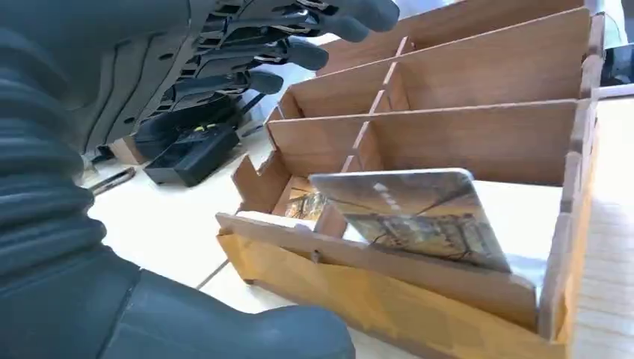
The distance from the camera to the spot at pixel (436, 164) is 7.1 inches.
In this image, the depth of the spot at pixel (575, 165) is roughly 4.3 inches.
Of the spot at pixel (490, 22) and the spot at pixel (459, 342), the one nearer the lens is the spot at pixel (459, 342).
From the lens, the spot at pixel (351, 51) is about 9.9 inches away.
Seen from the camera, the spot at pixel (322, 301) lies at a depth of 7.6 inches.
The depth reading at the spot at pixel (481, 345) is 4.9 inches.
